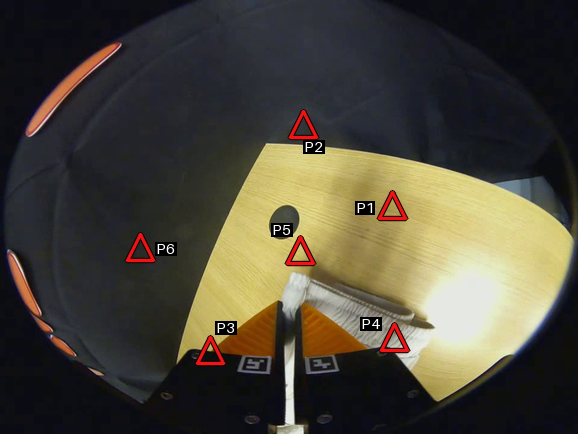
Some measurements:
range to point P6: 20.8 cm
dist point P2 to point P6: 38.0 cm
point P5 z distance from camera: 23.0 cm
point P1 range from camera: 18.6 cm
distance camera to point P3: 24.9 cm
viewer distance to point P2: 34.9 cm
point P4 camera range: 11.1 cm
